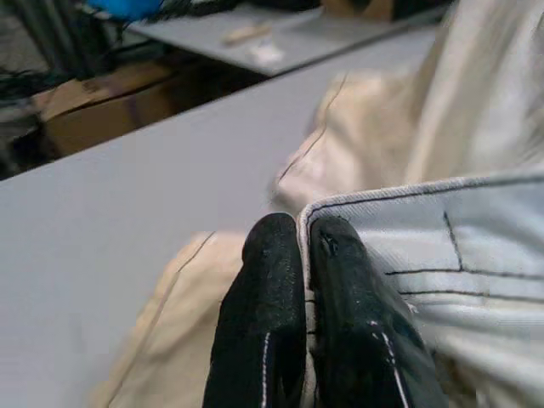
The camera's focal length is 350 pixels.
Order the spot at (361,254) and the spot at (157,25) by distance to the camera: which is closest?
the spot at (361,254)

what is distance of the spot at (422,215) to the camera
9.0 cm

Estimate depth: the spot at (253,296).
6.3 cm

